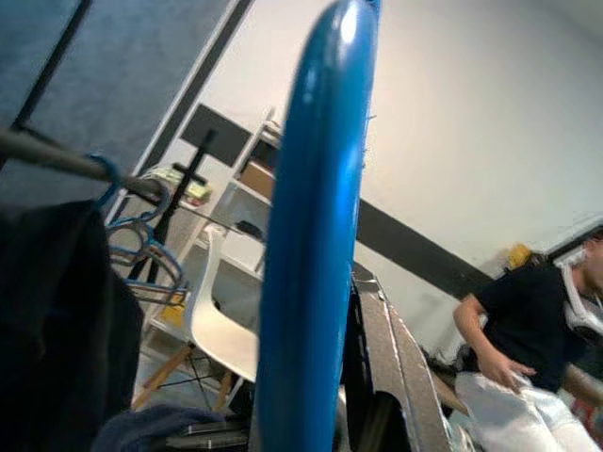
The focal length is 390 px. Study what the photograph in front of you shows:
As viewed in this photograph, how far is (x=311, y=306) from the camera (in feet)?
0.218

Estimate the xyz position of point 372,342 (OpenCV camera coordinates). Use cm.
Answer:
(1.3, 2.2, 7.2)

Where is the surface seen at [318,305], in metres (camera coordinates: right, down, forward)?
(0.003, 0.014, 0.067)

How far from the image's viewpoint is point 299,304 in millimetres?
67

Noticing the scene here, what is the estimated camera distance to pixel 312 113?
6.3cm

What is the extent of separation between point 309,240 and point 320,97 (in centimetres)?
2.4

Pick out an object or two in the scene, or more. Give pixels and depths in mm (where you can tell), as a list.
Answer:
- person [529, 358]
- blue bar [317, 235]: 64 mm

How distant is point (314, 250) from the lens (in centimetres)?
6.5

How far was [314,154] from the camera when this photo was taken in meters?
0.063

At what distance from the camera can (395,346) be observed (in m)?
0.072

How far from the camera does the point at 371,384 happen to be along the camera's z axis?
0.067 meters

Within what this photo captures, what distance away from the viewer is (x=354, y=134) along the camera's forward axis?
6.4 centimetres
